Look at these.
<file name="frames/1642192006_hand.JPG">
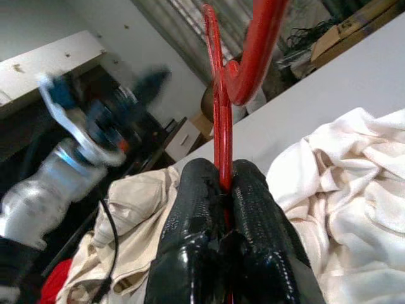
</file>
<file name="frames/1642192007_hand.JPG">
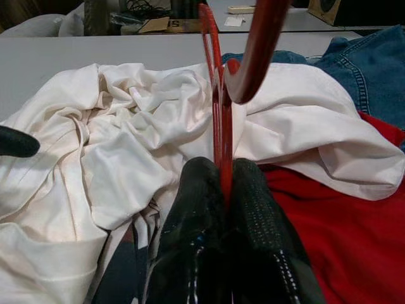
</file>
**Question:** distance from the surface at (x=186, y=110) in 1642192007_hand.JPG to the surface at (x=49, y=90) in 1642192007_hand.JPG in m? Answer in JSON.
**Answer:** {"estimate_m": 0.207}

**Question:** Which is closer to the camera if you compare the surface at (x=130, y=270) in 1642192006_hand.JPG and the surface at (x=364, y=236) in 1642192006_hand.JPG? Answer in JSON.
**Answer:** {"estimate": "surface at (x=364, y=236) in 1642192006_hand.JPG"}

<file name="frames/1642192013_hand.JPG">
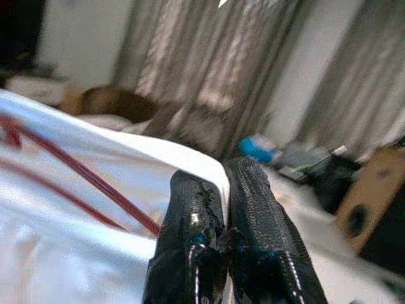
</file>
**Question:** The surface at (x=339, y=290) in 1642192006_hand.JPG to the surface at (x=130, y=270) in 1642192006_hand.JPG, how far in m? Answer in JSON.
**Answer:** {"estimate_m": 0.454}

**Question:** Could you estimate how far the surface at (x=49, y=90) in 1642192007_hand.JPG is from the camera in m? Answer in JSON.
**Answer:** {"estimate_m": 0.310}

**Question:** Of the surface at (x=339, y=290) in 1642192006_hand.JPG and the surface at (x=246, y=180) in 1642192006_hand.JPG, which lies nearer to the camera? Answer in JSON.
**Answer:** {"estimate": "surface at (x=246, y=180) in 1642192006_hand.JPG"}

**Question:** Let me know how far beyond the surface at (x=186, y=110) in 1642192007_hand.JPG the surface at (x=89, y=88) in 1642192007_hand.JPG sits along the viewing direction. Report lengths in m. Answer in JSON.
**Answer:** {"estimate_m": 0.110}

